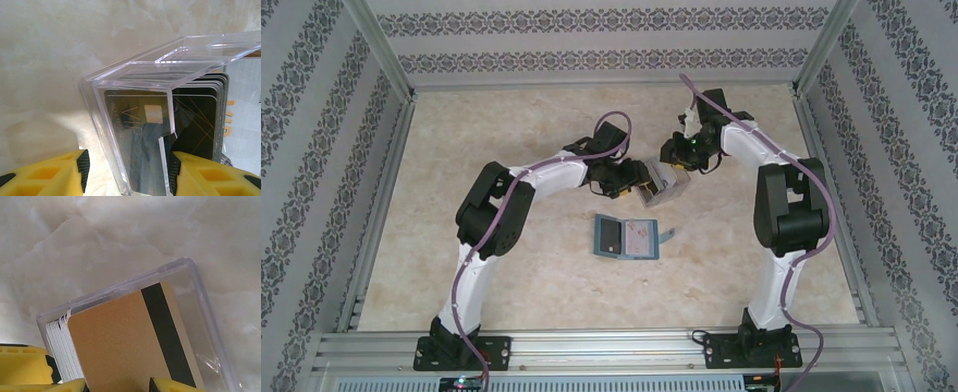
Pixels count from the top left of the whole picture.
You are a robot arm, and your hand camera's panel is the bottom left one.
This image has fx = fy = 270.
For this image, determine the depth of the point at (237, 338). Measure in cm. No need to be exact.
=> 14 centimeters
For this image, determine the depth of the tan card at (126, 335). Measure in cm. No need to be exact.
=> 9 centimeters
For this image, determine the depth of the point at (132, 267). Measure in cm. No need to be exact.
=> 16 centimeters
